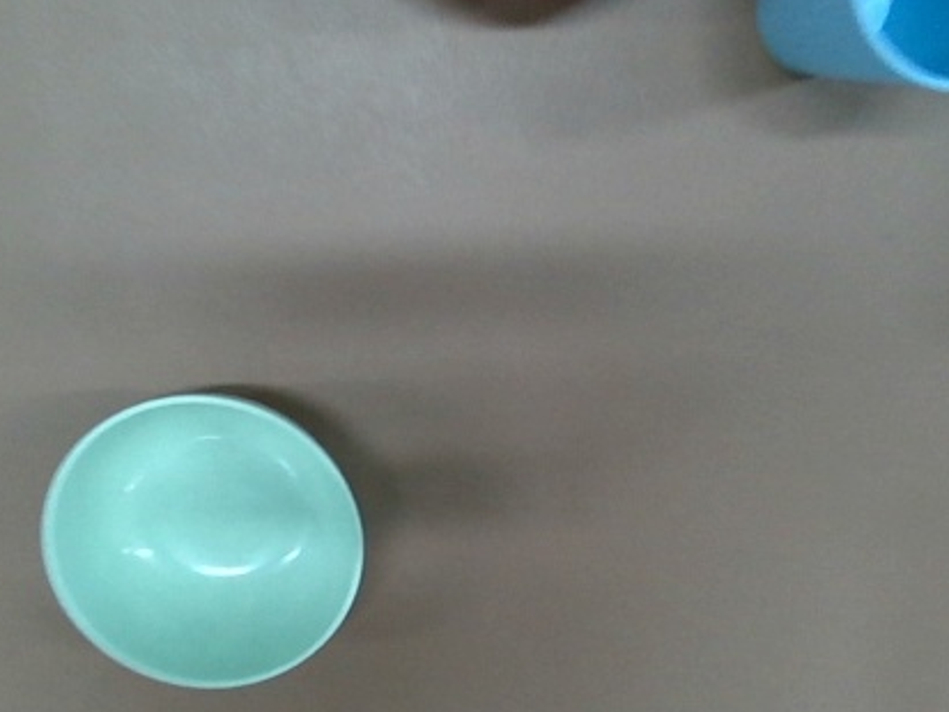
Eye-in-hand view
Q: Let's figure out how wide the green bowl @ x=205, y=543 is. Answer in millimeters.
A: 140 millimeters
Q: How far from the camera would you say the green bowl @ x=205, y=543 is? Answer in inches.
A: 16.9 inches
